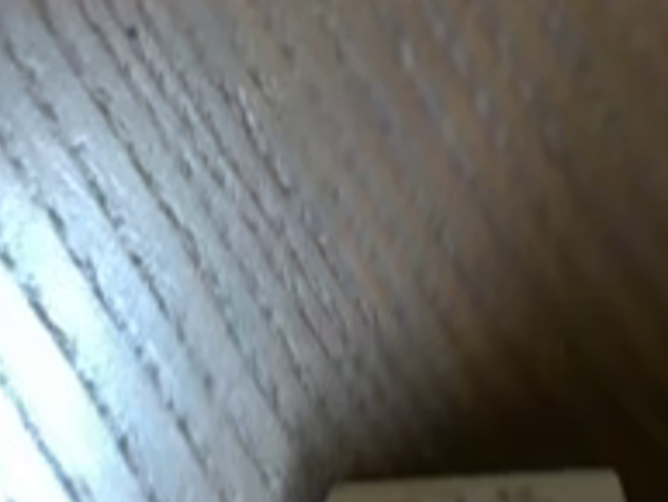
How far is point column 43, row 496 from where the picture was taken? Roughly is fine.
0.13 m
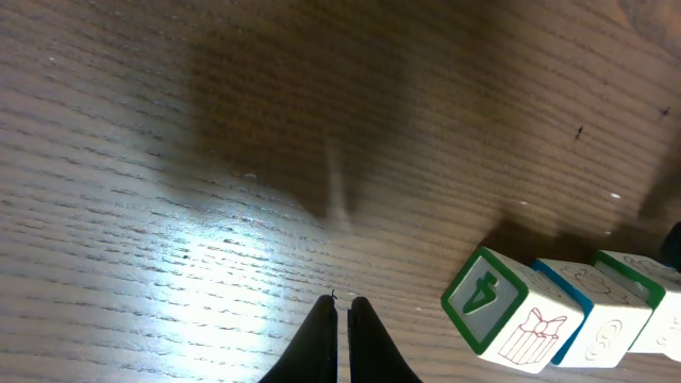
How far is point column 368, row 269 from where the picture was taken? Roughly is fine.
0.13 m
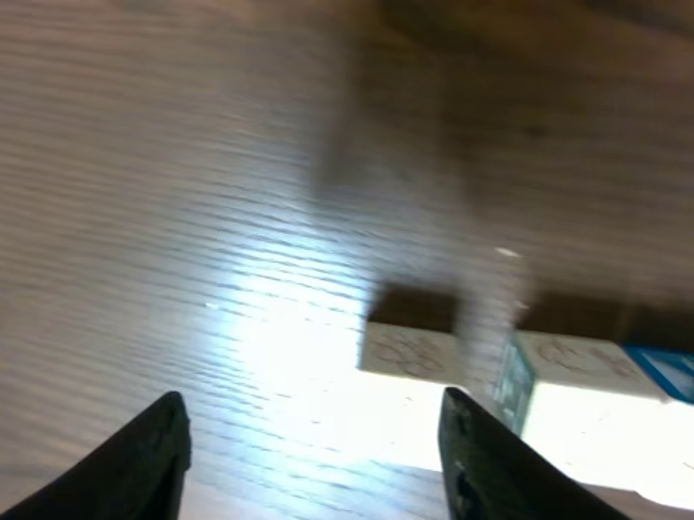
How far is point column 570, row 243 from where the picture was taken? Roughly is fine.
0.14 m
